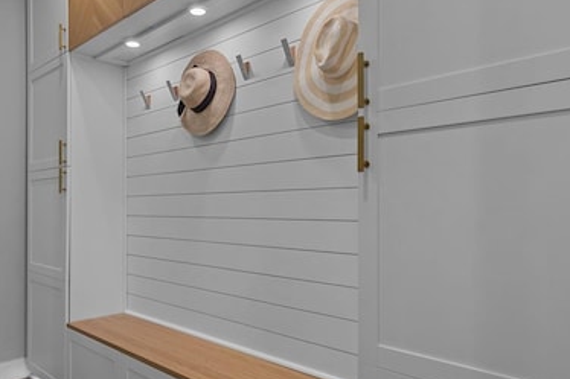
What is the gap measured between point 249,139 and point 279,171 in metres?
0.24

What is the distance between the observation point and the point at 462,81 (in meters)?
1.16

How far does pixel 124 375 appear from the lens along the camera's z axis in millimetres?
2174

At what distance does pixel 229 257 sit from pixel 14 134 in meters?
1.82

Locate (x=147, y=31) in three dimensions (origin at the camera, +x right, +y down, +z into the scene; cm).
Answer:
(-71, -81, 250)

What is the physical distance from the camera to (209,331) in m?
2.38

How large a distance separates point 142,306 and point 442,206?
209 cm

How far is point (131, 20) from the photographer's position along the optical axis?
2.32 metres

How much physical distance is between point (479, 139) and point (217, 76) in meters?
1.46

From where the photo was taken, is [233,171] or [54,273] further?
[54,273]

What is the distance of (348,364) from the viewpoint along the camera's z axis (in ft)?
5.98

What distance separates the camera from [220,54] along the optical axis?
233 cm

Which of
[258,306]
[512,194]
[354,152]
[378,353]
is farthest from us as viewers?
[258,306]

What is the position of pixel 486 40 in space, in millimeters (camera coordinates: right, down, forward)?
(429, -321, 1137)

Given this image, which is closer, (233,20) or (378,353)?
(378,353)

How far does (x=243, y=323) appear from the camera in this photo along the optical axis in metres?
2.22

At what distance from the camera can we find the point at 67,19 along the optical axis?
2.73 m

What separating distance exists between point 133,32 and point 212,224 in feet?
3.52

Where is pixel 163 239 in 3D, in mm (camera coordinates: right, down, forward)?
(-671, 277, 2646)

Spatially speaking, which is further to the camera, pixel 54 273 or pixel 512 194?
pixel 54 273

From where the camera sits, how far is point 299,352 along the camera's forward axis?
6.51ft

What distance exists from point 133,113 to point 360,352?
2107 mm

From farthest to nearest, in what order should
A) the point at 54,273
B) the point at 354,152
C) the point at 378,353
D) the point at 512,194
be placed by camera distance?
the point at 54,273
the point at 354,152
the point at 378,353
the point at 512,194
